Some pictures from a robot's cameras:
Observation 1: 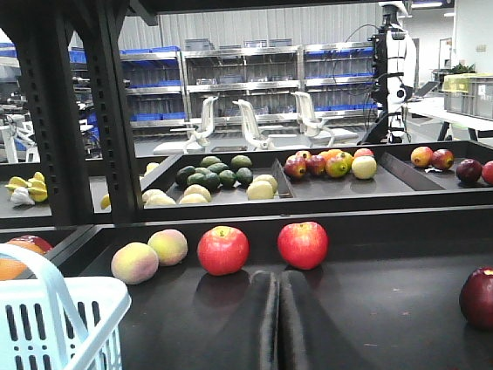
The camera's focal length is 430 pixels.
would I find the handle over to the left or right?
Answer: left
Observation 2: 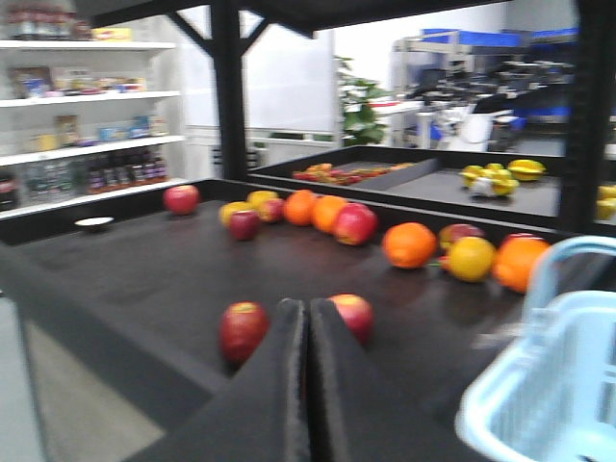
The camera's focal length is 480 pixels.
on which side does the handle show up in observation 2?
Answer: right
